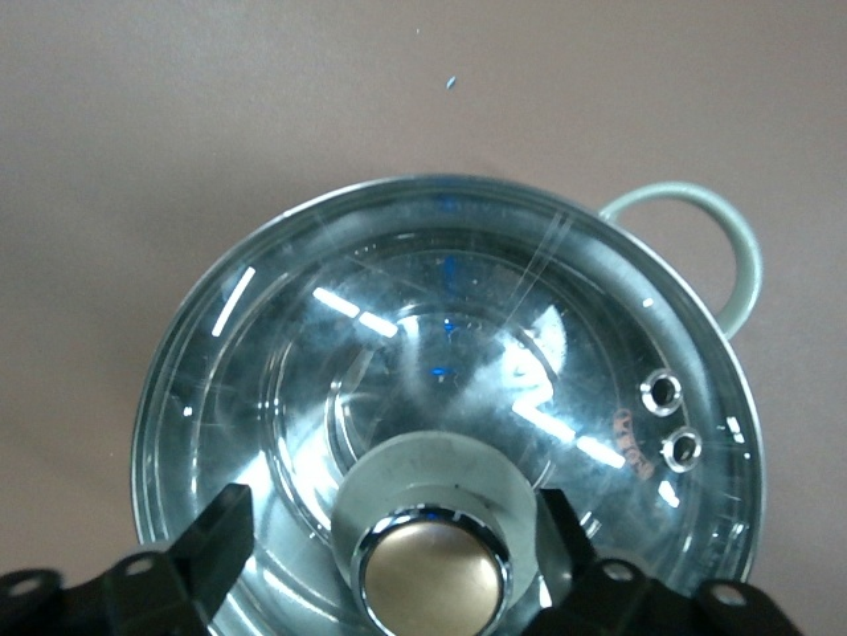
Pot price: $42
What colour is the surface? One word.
Brown
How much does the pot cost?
42 dollars
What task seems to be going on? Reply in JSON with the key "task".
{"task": "gripping the knob of a glass pot lid"}
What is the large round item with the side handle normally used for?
Cooking food
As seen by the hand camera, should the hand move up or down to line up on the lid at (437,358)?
Up
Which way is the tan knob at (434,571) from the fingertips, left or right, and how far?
0.5 in right
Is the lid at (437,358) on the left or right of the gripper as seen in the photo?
Right
